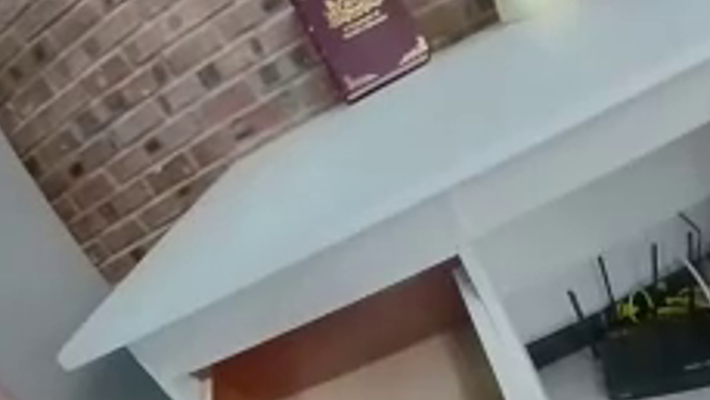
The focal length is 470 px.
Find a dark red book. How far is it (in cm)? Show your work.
Location: (355, 23)
Edge pixels: (317, 48), (399, 3)
Size in the image = √((399 - 317)² + (48 - 3)²) = 94 px
Physical size ≈ 15.1 cm
Depth = focal length × physical size / size in the image = 470 × 15.1 / 94 = 75.5 cm
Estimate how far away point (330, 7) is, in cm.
73.7
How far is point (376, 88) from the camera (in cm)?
73.4
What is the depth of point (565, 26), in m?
0.483
